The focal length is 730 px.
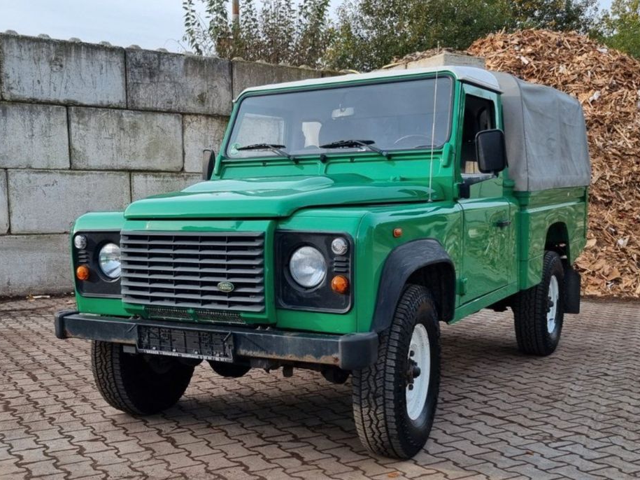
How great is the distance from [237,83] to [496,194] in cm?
615

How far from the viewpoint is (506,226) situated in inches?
215

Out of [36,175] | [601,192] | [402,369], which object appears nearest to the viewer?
[402,369]

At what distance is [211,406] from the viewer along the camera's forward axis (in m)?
5.10

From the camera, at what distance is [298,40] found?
1423 centimetres

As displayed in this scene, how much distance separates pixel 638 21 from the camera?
1226 inches

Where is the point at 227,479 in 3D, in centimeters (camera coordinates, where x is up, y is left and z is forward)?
(-122, 47, 375)

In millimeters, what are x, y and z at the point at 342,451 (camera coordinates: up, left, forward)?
(-1200, -127, 4160)

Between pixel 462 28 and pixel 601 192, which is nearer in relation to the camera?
pixel 601 192

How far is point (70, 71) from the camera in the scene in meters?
9.32

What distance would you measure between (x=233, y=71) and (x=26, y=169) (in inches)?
129

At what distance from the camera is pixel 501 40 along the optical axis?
15.3 meters

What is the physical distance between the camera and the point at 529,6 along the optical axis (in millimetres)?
26083

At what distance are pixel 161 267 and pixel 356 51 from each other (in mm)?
18861

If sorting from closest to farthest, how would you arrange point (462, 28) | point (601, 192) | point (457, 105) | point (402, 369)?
point (402, 369) < point (457, 105) < point (601, 192) < point (462, 28)

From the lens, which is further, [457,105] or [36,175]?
[36,175]

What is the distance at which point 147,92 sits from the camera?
9.93 metres

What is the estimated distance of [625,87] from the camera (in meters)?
13.5

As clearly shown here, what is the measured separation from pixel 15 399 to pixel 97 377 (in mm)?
1043

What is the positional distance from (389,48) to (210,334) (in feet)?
62.9

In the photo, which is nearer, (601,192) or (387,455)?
(387,455)

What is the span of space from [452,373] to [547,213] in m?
1.59

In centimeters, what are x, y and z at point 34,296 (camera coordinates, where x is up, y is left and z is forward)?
(-71, 361, 927)
